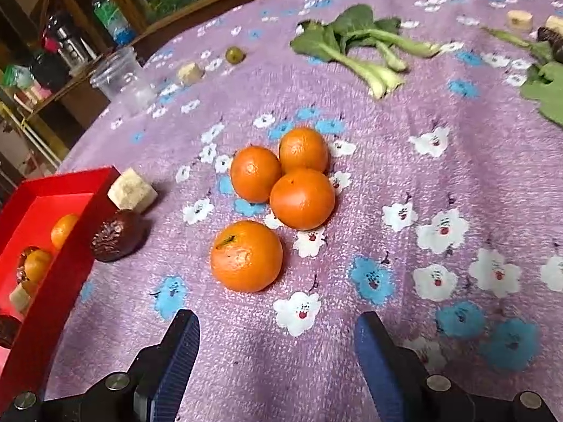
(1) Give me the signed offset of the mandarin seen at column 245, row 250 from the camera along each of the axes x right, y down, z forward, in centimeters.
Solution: (-1.4, 1.0, 15.3)
